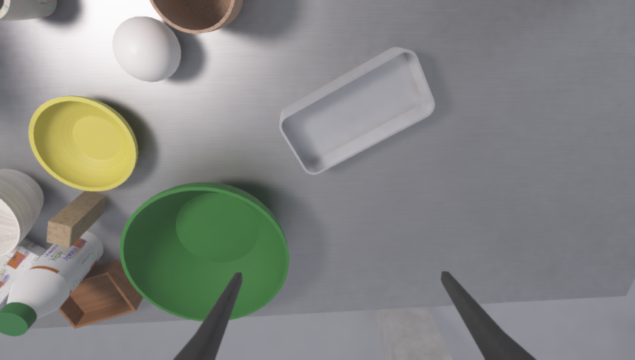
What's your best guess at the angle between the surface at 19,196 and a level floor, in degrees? about 80°
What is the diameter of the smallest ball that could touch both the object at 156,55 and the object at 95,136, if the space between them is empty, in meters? about 0.044 m
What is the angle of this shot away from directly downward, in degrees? about 25°
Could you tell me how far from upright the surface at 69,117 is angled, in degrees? about 58°
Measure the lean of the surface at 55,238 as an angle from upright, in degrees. about 90°
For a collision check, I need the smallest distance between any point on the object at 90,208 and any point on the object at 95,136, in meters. about 0.017 m
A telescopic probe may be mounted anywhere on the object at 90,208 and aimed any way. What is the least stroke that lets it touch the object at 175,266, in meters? about 0.045 m
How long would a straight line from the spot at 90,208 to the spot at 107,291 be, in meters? about 0.148 m
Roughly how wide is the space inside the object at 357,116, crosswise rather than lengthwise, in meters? about 0.067 m
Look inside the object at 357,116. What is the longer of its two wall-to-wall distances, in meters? about 0.145 m
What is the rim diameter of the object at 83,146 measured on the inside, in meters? about 0.093 m
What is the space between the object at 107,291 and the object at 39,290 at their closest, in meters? about 0.007 m
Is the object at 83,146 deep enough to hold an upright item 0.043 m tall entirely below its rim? no
